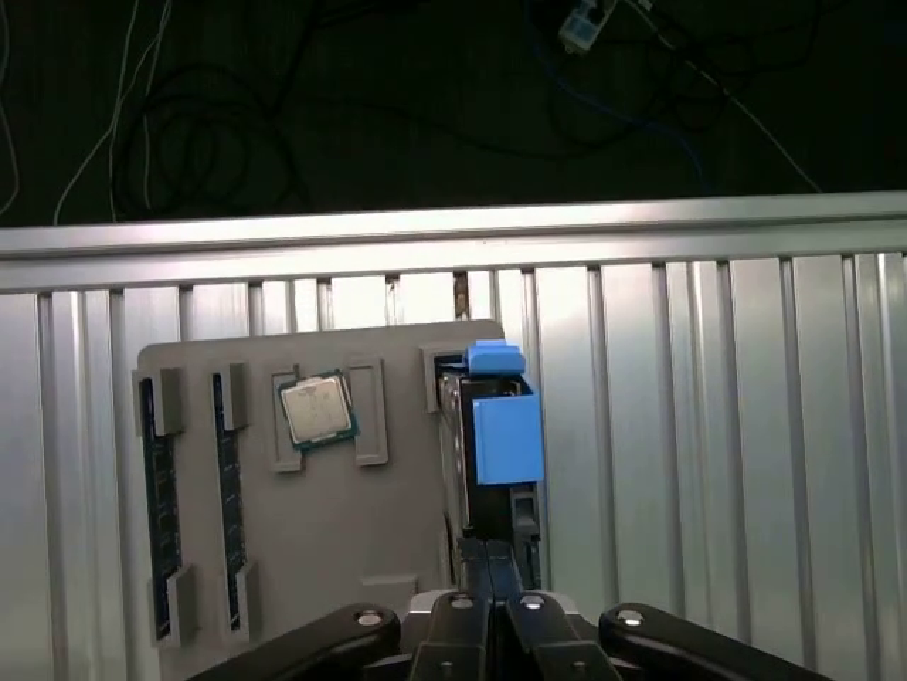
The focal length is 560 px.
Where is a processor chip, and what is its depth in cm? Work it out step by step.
Location: (316, 403)
Edge pixels: (310, 377), (326, 443)
Size in pixels = √((326 - 310)² + (443 - 377)²) = 68 px
Real size ≈ 3.7 cm
Distance from the camera = focal length × real size / size in pixels = 560 × 3.7 / 68 = 30.5 cm
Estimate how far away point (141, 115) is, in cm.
114.6
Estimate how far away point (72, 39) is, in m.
1.15
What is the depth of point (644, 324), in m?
0.33
